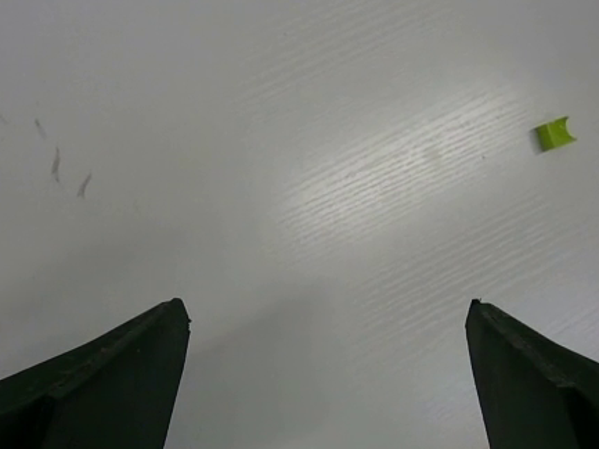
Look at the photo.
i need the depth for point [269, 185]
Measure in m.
about 0.305 meters
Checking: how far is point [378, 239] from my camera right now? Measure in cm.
about 31.1 centimeters
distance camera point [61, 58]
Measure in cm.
about 29.6 centimeters
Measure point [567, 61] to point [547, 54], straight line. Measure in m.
about 0.015 meters
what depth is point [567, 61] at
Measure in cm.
about 32.5 centimeters
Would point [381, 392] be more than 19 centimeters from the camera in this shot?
yes
